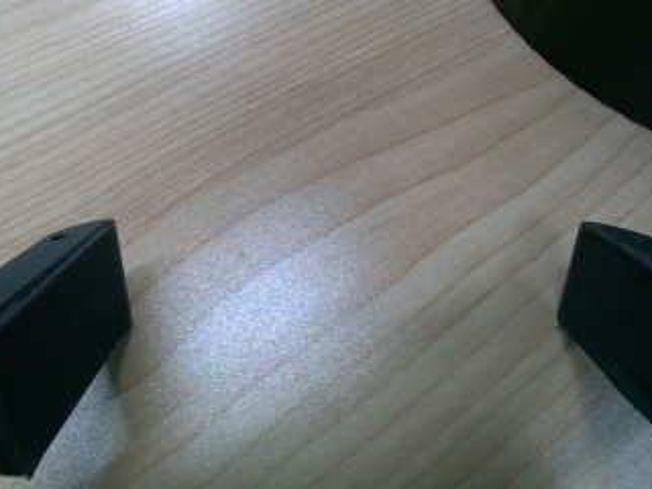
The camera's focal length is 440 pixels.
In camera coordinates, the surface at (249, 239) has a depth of 103 millimeters.
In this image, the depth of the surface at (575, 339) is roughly 94 millimeters.
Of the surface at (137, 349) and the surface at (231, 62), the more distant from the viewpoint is the surface at (231, 62).
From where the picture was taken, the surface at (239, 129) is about 114 millimeters away.
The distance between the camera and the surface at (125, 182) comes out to 107 millimeters.
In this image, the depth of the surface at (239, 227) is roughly 104 millimeters.
